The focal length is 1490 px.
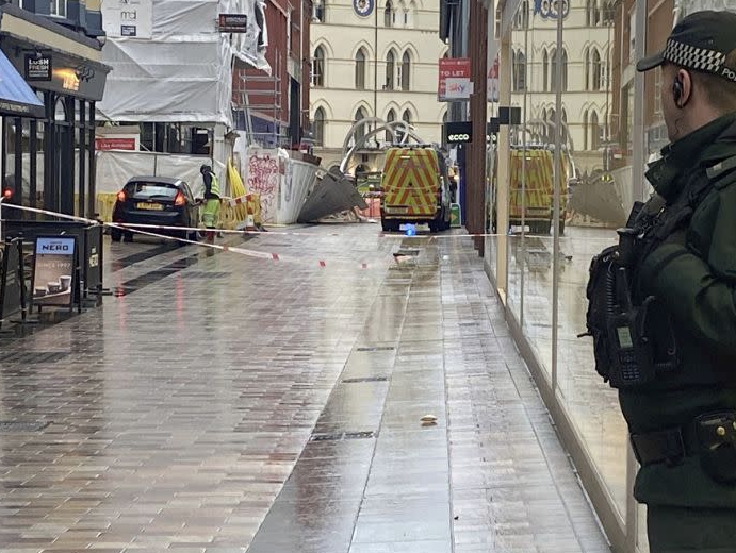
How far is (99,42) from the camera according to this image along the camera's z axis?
28032mm

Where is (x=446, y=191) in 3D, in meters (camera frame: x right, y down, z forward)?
(2.39, -2.56, 45.03)

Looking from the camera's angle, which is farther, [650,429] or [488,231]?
[488,231]

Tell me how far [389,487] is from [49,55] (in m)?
16.1

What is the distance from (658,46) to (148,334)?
10706 millimetres

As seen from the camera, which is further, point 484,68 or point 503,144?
point 484,68

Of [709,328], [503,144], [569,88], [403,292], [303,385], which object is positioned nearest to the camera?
[709,328]

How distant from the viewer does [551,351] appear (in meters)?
10.1

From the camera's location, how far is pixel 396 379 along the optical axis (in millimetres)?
12165

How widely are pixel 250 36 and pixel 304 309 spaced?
33.5 meters

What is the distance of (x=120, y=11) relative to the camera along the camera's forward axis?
42.0 metres

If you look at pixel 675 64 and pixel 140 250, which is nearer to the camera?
pixel 675 64

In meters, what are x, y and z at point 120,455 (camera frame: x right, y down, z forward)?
(-1.48, 1.08, 8.93)

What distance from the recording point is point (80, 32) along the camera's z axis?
26.8m

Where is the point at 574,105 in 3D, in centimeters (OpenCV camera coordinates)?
(125, -103, 899)

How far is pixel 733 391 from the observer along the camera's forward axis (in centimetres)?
313

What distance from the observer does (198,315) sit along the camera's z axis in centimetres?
1783

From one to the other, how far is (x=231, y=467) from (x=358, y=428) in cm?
150

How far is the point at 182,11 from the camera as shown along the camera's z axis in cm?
4245

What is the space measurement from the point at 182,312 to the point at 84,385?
20.9 feet

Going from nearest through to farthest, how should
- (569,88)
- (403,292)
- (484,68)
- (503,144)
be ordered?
(569,88)
(503,144)
(403,292)
(484,68)

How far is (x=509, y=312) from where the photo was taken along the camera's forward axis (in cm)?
1554

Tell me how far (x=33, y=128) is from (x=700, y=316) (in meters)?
21.9
